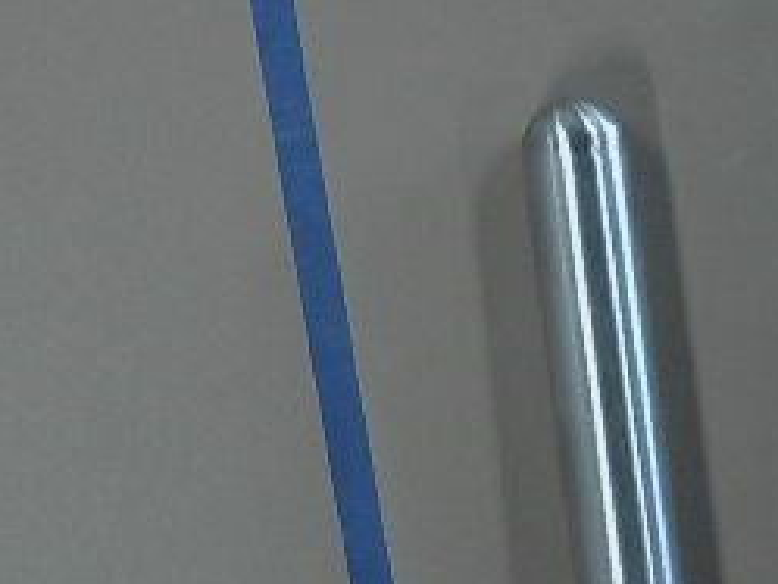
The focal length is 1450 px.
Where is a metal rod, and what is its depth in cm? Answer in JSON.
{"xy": [576, 148], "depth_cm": 33.2}
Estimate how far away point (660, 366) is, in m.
0.346
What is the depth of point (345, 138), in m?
0.339
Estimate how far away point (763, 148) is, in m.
0.347
